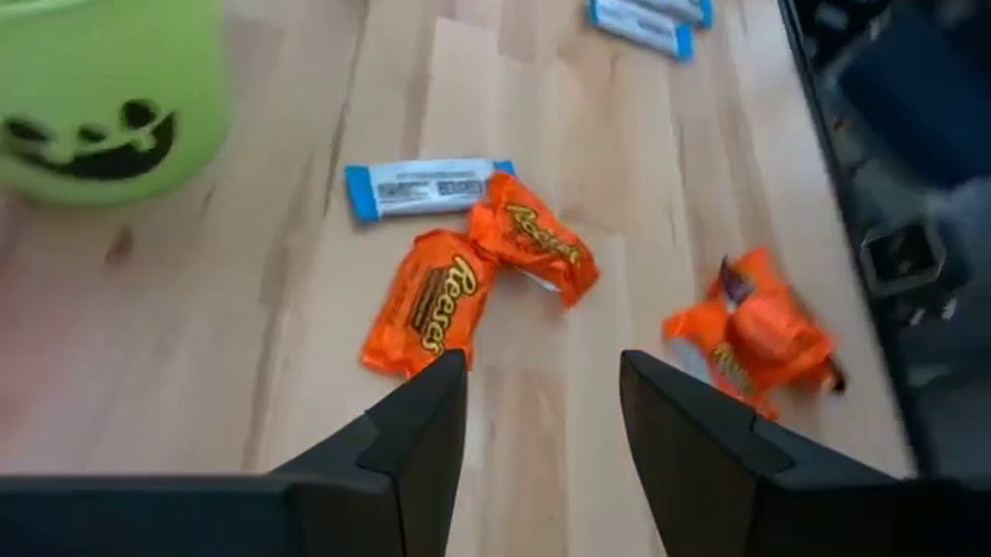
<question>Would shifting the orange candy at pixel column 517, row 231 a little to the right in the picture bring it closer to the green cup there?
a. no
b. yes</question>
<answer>a</answer>
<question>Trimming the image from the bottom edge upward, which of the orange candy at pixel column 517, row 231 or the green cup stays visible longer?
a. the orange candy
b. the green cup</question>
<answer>b</answer>
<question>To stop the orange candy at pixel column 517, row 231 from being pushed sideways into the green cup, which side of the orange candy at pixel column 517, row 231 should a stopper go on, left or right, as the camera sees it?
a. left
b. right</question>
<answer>a</answer>
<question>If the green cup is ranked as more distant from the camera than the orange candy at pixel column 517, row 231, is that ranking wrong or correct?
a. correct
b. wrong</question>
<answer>b</answer>
